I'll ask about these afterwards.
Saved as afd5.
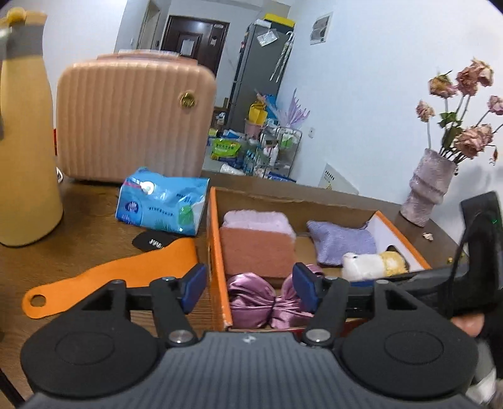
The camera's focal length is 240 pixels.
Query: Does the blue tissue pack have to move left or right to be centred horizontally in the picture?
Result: Right.
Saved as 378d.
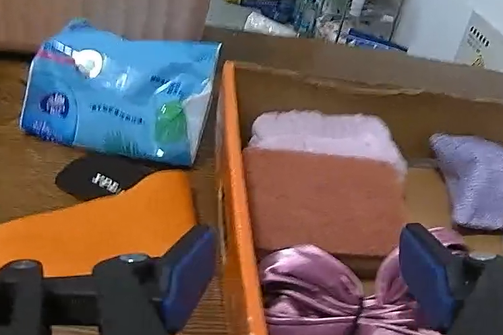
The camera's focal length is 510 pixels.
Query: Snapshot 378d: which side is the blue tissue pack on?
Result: Left.
